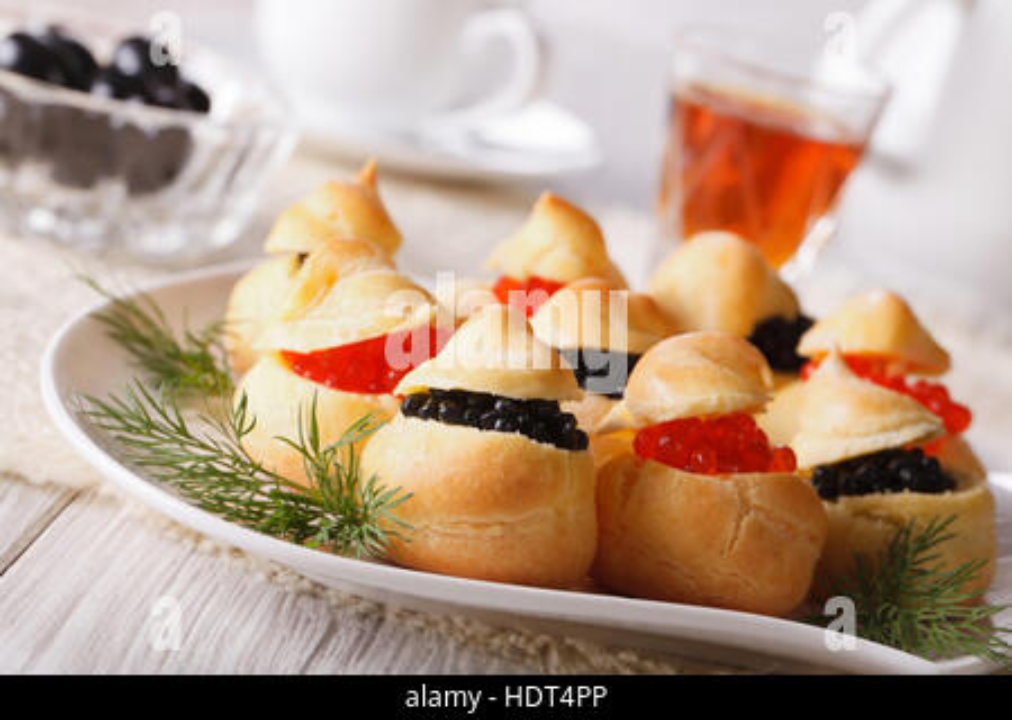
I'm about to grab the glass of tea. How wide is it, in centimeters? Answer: 6.3 cm, roughly.
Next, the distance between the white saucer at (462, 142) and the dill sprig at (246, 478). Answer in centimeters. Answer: Straight line: 35.0 cm.
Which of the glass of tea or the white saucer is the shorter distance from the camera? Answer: The glass of tea is in front.
